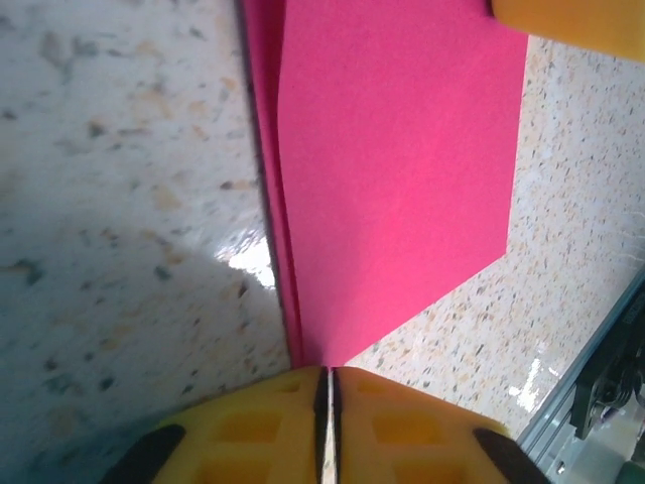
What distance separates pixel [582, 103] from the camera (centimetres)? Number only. 15.2
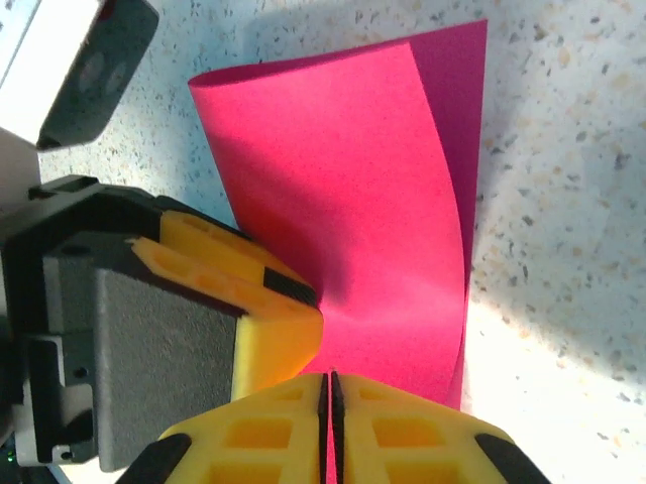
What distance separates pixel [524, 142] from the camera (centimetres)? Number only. 9.9
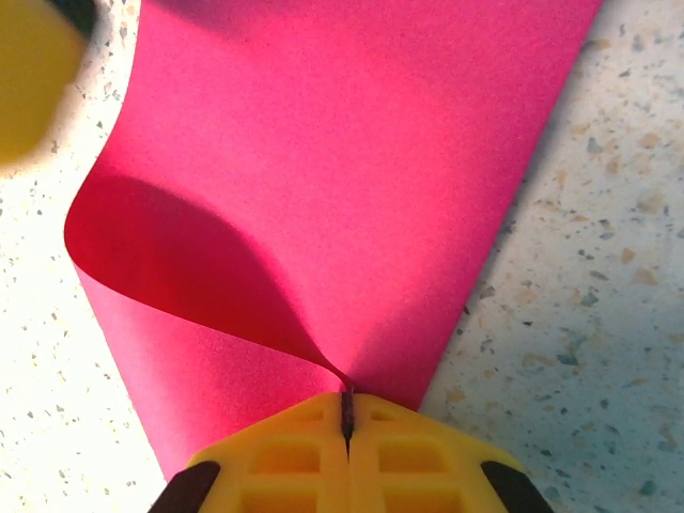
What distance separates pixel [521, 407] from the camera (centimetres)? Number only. 8.0
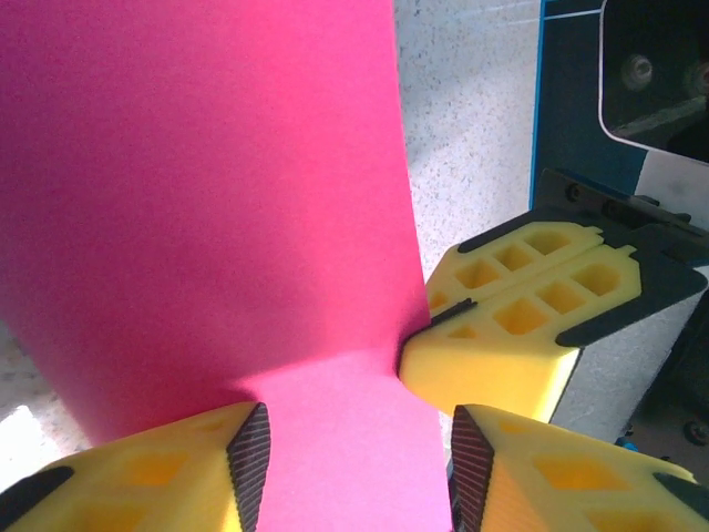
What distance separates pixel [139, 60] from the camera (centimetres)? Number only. 7.1
